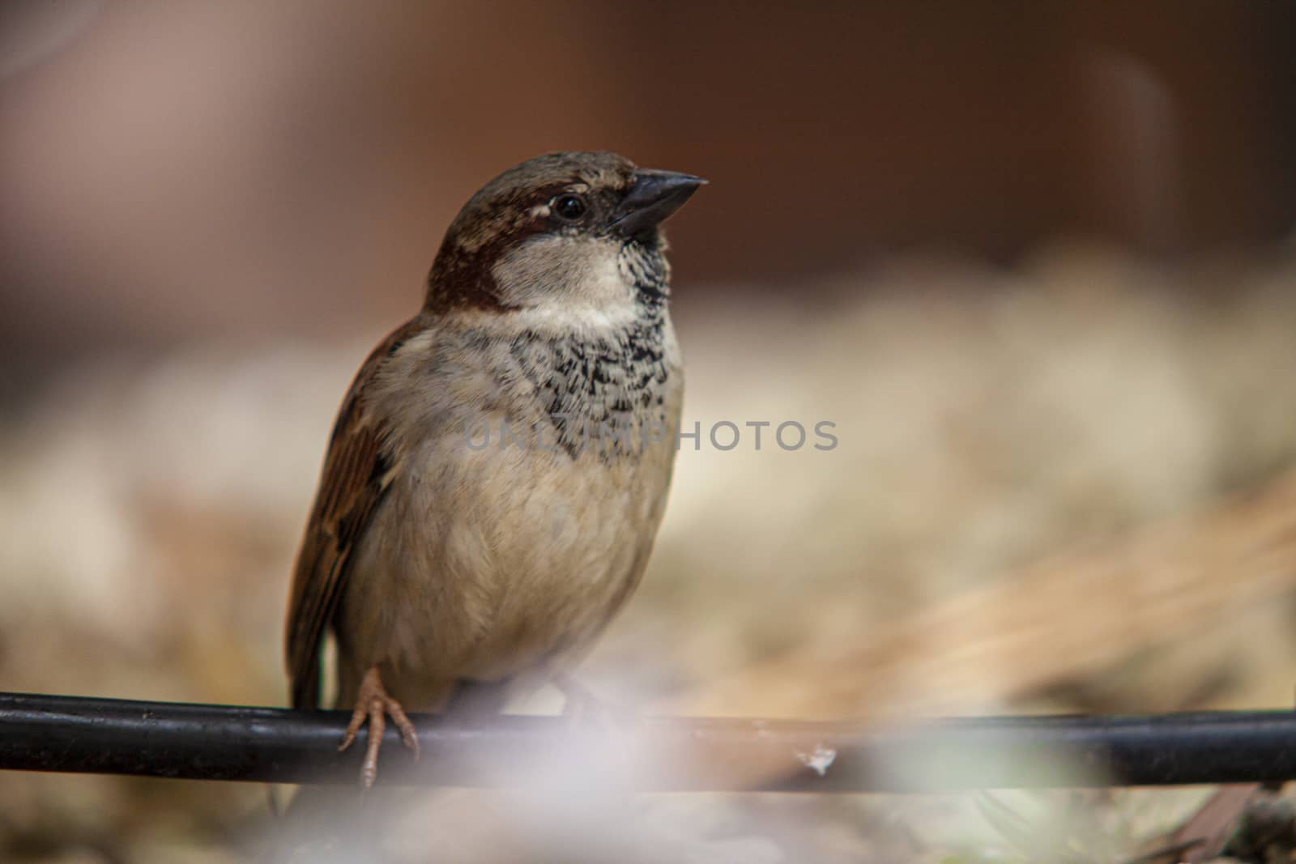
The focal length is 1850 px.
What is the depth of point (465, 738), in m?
0.22
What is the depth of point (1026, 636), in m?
0.30
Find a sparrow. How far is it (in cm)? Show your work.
Pixel: (498, 453)
Edge pixels: (363, 784), (628, 162)
Span in the image = √((628 − 363)² + (784 − 162)²) = 676 px
Physical span ≈ 8.5 cm
Distance from the camera = focal length × physical span / span in the image = 1850 × 8.5 / 676 = 23.3 cm
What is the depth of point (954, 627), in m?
0.30
